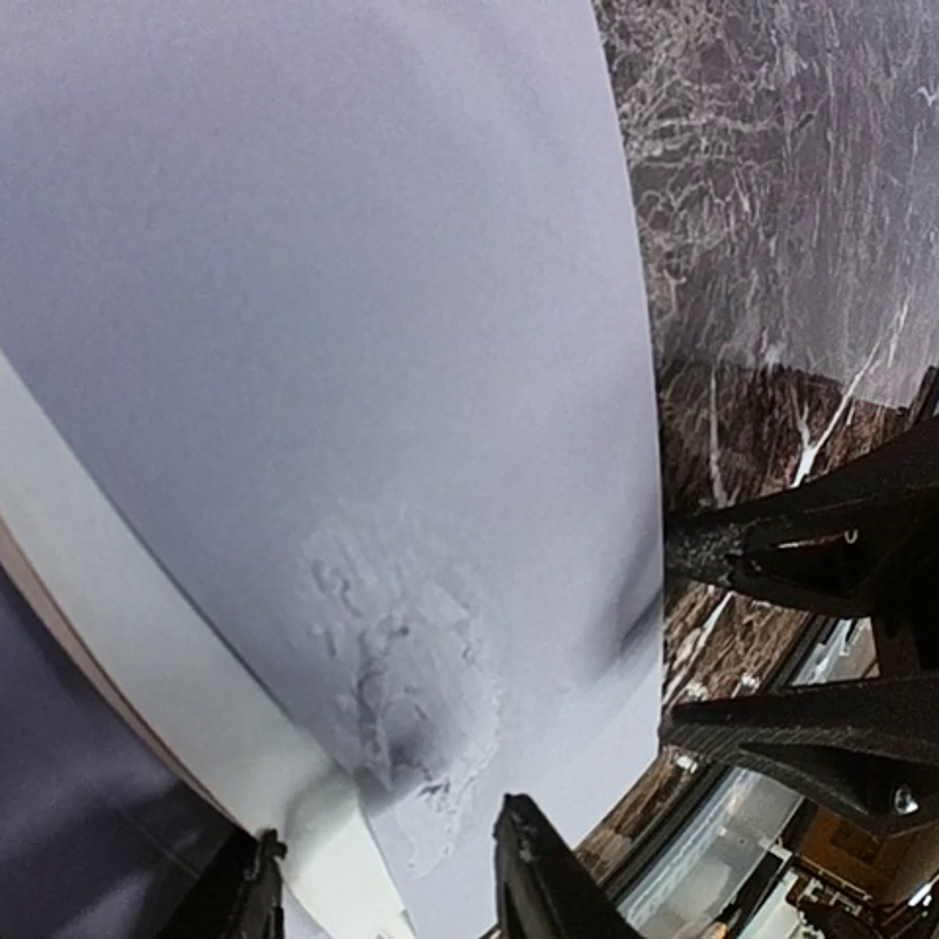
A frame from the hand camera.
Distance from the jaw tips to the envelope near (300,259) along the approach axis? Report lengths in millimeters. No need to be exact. 10 mm
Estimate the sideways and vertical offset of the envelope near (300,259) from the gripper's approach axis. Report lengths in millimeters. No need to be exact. left: 11 mm / up: 80 mm
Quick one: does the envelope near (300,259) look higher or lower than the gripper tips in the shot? higher
